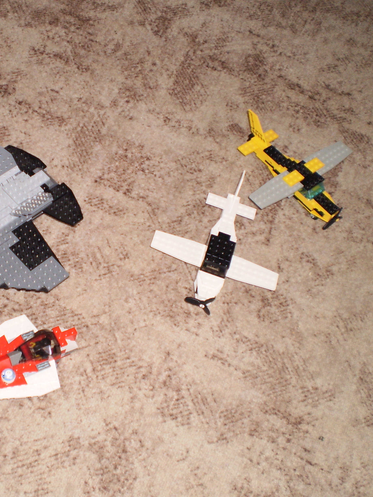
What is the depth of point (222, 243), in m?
0.827
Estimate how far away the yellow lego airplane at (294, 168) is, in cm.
93.2
